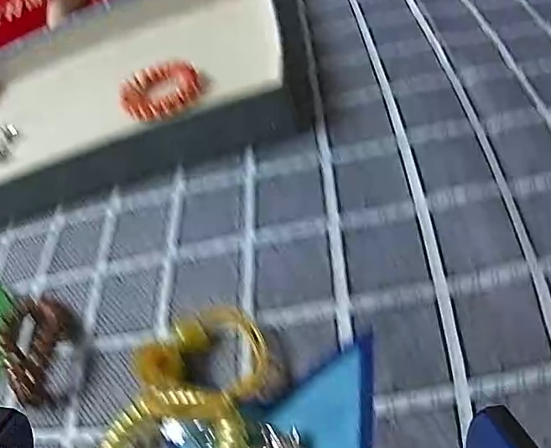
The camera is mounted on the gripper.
The distance between the lens and the spot at (252, 113) is 0.258 meters.
The distance between the lens and the spot at (293, 390) is 0.182 meters.
The distance between the lens and the spot at (230, 61) is 0.342 meters.
